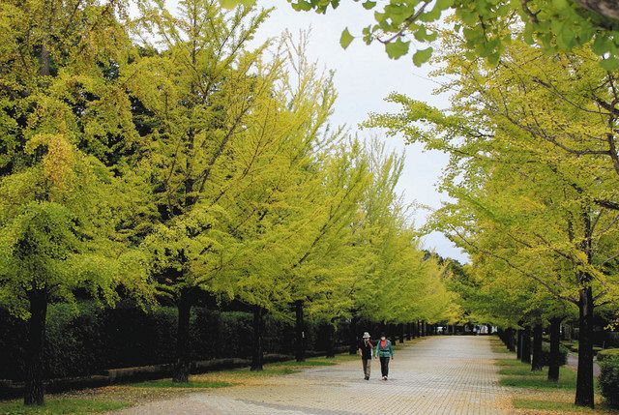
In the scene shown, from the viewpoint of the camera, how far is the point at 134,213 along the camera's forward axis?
1411 centimetres

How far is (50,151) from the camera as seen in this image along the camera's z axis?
9414mm

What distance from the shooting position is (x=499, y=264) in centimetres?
1466

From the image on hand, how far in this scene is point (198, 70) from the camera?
1579 centimetres

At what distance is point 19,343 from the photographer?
12625mm

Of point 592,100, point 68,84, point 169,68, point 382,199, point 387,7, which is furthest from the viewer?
point 382,199

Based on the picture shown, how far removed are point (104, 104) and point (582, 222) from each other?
10655 mm

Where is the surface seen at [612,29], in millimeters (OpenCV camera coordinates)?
(1839, -1079, 3535)

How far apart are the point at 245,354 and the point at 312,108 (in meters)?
12.8

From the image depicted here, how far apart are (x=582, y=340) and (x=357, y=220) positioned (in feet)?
49.6

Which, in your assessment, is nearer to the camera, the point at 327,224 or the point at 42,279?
the point at 42,279

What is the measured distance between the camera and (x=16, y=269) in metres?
9.84

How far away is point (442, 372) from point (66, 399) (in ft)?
48.8

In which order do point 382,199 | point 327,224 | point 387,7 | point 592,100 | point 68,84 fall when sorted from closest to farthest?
point 387,7
point 592,100
point 68,84
point 327,224
point 382,199

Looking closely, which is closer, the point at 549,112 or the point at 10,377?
the point at 549,112

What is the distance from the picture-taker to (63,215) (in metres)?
9.59

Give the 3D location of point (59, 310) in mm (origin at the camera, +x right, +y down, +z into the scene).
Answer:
(-6031, 2473, 14062)

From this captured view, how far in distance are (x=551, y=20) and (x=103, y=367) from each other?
49.2ft

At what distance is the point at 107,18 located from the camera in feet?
37.6

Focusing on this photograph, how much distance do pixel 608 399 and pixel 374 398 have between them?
547 centimetres

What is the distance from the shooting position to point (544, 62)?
9.67 meters

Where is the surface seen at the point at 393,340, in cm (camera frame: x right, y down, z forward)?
(723, 1146, 5041)
